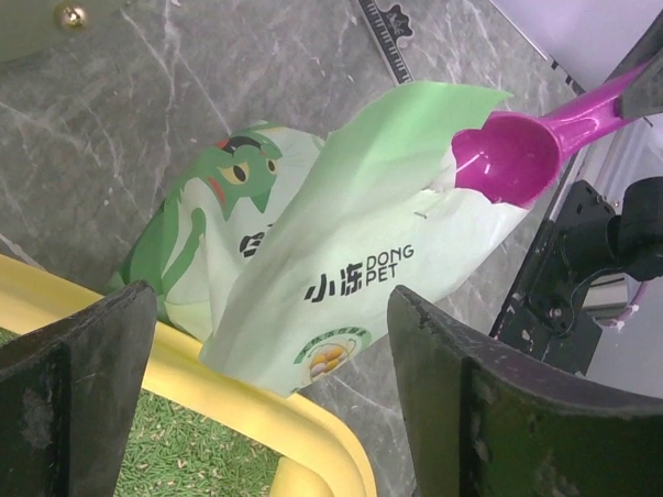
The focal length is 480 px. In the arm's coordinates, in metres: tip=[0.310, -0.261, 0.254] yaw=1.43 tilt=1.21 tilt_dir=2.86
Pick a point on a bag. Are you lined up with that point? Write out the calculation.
Bag: at (377, 228)
Spot straight below the gripper: (236, 309)
Gap right in the image ≈ 0.058 m
Gap up in the image ≈ 0.037 m
Image right, in the arm's axes = (cos(yaw), sin(yaw)) = (cos(1.43), sin(1.43)) = (0.140, 0.990)
Image up, in the arm's axes = (-sin(yaw), cos(yaw)) = (-0.990, 0.140)
Move = gap right * image right + gap up * image up = 0.058 * (0.140, 0.990) + 0.037 * (-0.990, 0.140) = (-0.029, 0.063) m
Goal = tip + move = (0.310, -0.261) + (-0.029, 0.063) = (0.281, -0.198) m
Length of the move = sqrt((-0.029)^2 + 0.063^2) = 0.069 m
Lined up (within 0.02 m)? 0.069 >= 0.02, so no
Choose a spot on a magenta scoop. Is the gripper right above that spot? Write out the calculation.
Magenta scoop: at (512, 153)
Spot straight below the gripper: (236, 309)
Gap right in the image ≈ 0.154 m
Gap up in the image ≈ 0.096 m
Image right, in the arm's axes = (cos(yaw), sin(yaw)) = (cos(1.43), sin(1.43)) = (0.140, 0.990)
Image up, in the arm's axes = (-sin(yaw), cos(yaw)) = (-0.990, 0.140)
Move = gap right * image right + gap up * image up = 0.154 * (0.140, 0.990) + 0.096 * (-0.990, 0.140) = (-0.073, 0.166) m
Goal = tip + move = (0.310, -0.261) + (-0.073, 0.166) = (0.237, -0.095) m
Length of the move = sqrt((-0.073)^2 + 0.166^2) = 0.181 m
Lined up (within 0.02 m)? 0.181 >= 0.02, so no
